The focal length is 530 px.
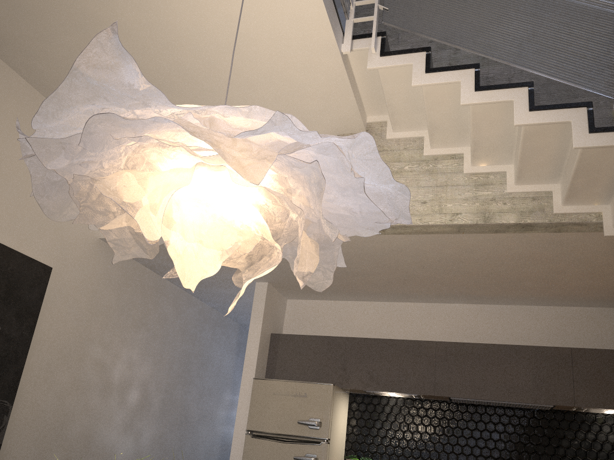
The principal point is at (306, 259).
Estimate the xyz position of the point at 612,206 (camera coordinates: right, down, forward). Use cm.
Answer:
(198, -34, 345)

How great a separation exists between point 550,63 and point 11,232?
386cm

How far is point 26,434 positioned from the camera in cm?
414

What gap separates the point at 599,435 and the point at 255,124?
4.87 meters

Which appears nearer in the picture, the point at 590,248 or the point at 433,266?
the point at 590,248

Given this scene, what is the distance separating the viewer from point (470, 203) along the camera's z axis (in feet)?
12.5

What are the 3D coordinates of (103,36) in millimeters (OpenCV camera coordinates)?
(-452, -494, 1178)

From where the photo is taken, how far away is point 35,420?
4227mm

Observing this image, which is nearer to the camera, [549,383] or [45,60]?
[45,60]

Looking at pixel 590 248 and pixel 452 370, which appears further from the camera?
pixel 452 370

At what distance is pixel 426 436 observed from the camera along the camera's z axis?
5.25 meters

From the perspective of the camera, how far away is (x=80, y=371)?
470 centimetres

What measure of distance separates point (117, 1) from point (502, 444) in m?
4.84

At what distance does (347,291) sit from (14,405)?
126 inches

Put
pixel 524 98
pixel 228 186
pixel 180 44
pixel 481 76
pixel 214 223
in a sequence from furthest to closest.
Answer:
pixel 481 76, pixel 180 44, pixel 524 98, pixel 228 186, pixel 214 223

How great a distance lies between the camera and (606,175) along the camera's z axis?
10.4 feet

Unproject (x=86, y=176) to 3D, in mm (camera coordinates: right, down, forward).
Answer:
(-586, -218, 1408)

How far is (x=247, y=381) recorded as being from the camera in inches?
210

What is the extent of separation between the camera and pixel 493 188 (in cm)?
380

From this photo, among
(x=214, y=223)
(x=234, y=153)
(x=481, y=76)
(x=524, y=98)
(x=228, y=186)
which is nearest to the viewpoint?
(x=234, y=153)

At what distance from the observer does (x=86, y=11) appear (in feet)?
11.0

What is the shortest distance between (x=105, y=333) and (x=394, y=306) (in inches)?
117

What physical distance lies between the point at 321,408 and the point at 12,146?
339 cm
